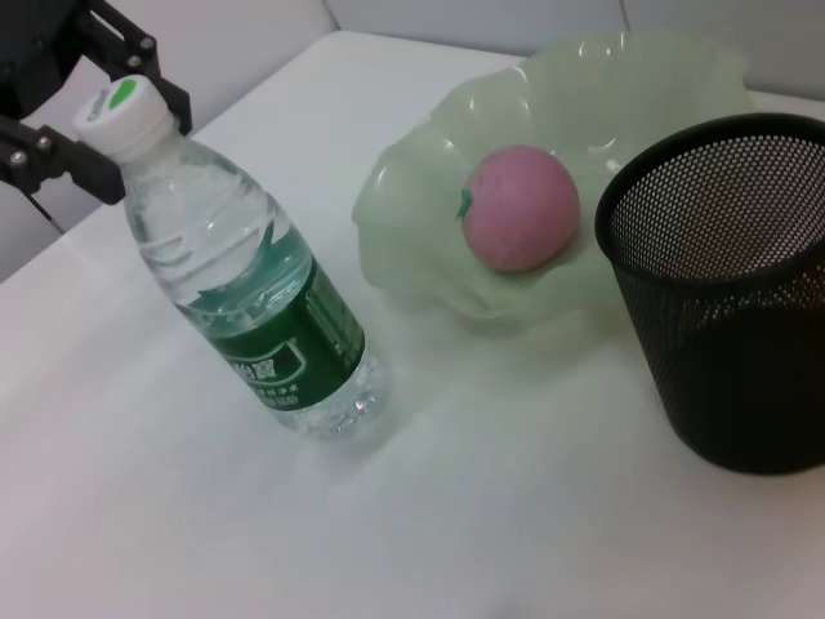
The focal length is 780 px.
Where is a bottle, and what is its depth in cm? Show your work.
Location: (222, 248)
Endpoints: (175, 304), (285, 213)
Apparent size = sqrt((285 - 175)**2 + (304 - 213)**2) = 143 px
Real size ~ 5.7 cm
Distance from the camera = focal length * real size / apparent size = 780 * 5.7 / 143 = 31.1 cm
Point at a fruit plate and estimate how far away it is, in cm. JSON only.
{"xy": [591, 99], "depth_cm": 46.5}
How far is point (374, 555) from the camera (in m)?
0.34
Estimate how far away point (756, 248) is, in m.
0.31
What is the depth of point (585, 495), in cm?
31.8
